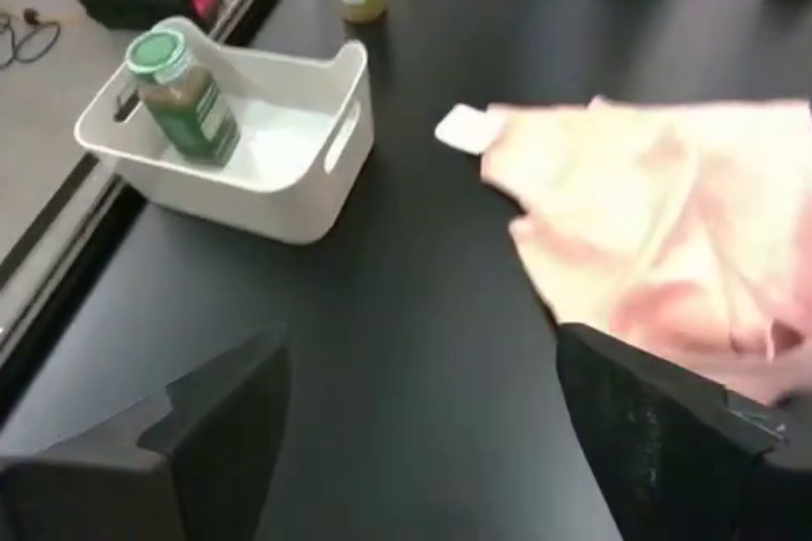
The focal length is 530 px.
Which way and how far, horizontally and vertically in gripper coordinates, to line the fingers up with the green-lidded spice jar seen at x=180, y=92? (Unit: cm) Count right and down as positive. [-15.4, -3.4]
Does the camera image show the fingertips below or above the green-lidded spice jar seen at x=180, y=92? below
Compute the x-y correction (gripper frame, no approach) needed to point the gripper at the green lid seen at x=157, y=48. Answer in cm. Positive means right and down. [-16.5, -6.4]
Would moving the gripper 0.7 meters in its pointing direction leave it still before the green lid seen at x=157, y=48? no
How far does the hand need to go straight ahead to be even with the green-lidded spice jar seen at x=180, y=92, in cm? 29.8
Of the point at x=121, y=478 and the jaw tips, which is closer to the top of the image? the jaw tips
